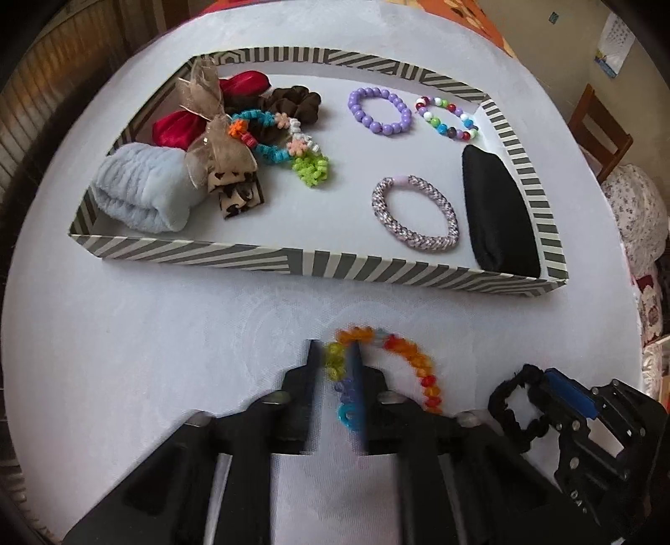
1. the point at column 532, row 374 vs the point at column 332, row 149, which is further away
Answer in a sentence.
The point at column 332, row 149 is further away.
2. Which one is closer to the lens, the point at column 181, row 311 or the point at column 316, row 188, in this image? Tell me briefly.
Should be the point at column 181, row 311.
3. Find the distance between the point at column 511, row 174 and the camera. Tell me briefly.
Estimated at 0.180 meters.
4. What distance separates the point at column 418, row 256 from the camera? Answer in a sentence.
It's about 0.151 meters away.
